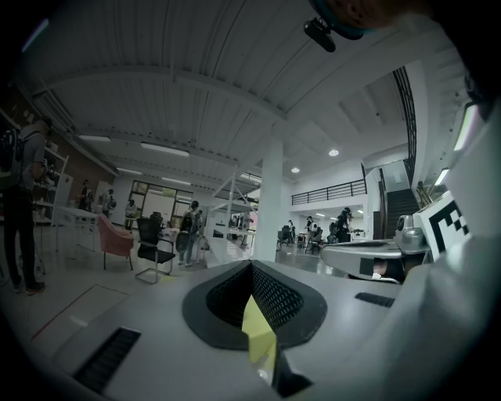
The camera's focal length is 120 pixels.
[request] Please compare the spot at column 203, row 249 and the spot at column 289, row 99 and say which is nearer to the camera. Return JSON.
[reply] {"value": "spot at column 289, row 99"}
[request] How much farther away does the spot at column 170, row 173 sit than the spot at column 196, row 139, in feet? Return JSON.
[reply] {"value_ft": 5.4}
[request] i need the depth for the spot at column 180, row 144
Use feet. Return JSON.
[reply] {"value_ft": 8.6}
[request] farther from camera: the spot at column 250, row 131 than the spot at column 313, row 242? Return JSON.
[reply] {"value": false}
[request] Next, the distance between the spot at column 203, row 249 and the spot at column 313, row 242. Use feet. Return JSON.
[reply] {"value_ft": 12.7}
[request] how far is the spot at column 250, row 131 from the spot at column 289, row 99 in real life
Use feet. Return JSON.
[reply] {"value_ft": 3.1}
